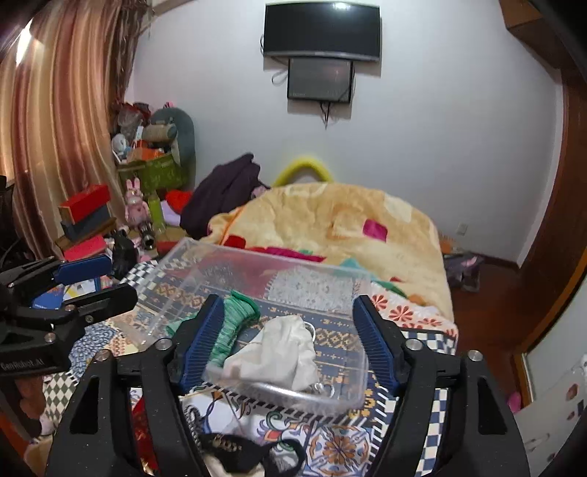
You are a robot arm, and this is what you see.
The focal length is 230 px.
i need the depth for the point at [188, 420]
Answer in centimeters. 16.6 cm
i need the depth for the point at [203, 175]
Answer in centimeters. 173.0 cm
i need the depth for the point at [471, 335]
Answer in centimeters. 89.0 cm
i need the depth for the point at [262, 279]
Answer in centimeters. 30.1 cm
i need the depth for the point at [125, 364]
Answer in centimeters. 6.1 cm
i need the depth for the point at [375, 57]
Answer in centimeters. 92.0 cm
